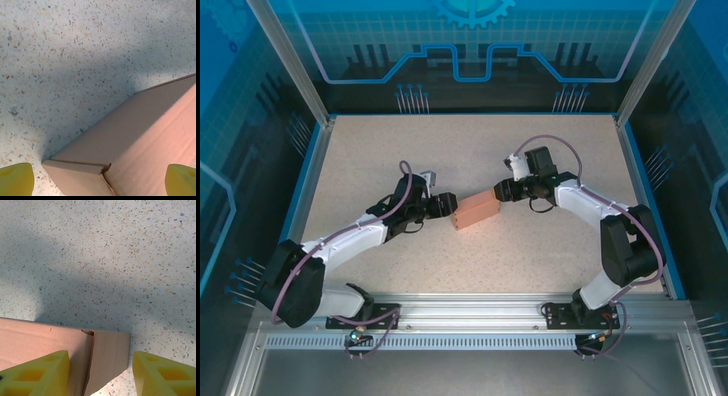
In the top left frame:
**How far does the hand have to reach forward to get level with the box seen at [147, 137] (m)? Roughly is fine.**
0.04

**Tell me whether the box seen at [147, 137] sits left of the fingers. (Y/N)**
N

